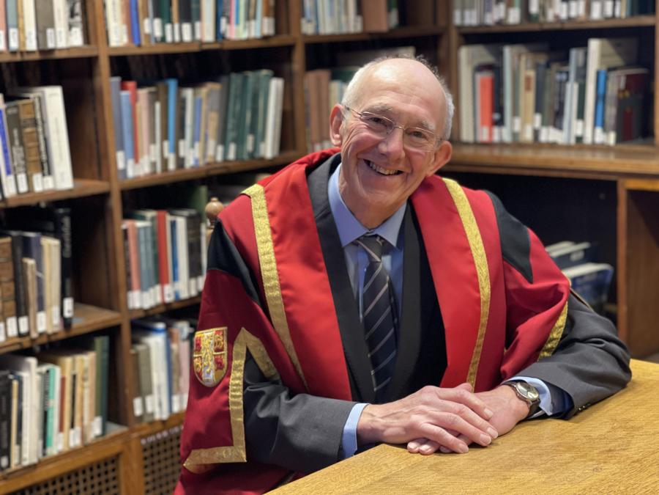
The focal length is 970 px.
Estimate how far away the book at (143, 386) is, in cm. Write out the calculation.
Edges: (142, 343), (145, 421)
Physical span ≈ 25.4 cm
Apparent span = sqrt((145 - 142)^2 + (421 - 343)^2) = 78 px
Depth = focal length * physical span / apparent span = 970 * 25.4 / 78 = 315.9 cm
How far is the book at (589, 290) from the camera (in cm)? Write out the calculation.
Edges: (563, 271), (614, 271)
Physical span ≈ 18.3 cm
Apparent span = 614 - 563 = 51 px
Depth = focal length * physical span / apparent span = 970 * 18.3 / 51 = 348.1 cm
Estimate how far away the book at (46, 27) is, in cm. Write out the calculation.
Edges: (43, 0), (47, 49)
Physical span ≈ 14.1 cm
Apparent span = sqrt((47 - 43)^2 + (49 - 0)^2) = 49 px
Depth = focal length * physical span / apparent span = 970 * 14.1 / 49 = 279.1 cm
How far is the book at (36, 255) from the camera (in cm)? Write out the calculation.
Edges: (33, 232), (38, 333)
Physical span ≈ 29.4 cm
Apparent span = sqrt((38 - 33)^2 + (333 - 232)^2) = 101 px
Depth = focal length * physical span / apparent span = 970 * 29.4 / 101 = 282.4 cm
